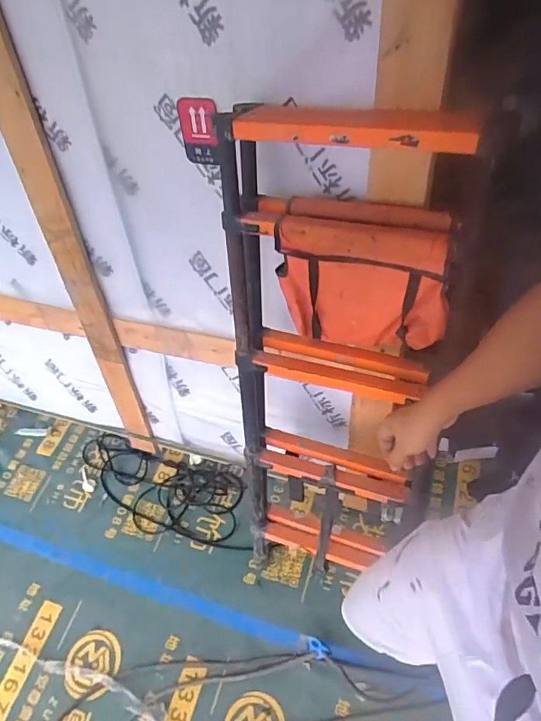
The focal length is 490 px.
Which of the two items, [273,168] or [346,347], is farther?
[346,347]

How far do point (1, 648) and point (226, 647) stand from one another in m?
0.640

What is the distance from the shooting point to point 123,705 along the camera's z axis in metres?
1.278

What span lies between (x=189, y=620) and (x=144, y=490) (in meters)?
0.432

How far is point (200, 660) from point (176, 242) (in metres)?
1.091

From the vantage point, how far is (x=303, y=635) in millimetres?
1311

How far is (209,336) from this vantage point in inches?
48.74

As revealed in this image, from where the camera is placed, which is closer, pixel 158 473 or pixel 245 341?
pixel 245 341

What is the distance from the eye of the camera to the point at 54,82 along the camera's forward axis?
2.989ft

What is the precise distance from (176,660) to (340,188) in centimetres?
126.2

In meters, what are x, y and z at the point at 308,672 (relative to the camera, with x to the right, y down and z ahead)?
(0.097, 0.804, 1.265)

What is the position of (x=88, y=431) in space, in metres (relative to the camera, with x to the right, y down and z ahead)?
(-0.648, 0.253, 1.746)

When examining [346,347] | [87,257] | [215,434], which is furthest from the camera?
[215,434]

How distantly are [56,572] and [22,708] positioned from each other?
34.0 cm

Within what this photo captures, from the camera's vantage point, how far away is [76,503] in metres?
1.625

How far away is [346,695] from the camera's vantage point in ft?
4.046

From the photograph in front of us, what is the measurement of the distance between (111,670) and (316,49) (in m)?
1.514

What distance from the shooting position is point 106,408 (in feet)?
5.243

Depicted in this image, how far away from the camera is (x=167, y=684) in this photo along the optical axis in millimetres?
1296

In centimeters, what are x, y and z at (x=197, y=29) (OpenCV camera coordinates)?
(-11.5, -52.2, 77.4)

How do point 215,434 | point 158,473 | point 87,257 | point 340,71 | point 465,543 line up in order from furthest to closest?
1. point 158,473
2. point 215,434
3. point 87,257
4. point 340,71
5. point 465,543

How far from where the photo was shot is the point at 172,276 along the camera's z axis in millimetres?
1160

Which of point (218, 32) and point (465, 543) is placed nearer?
point (465, 543)
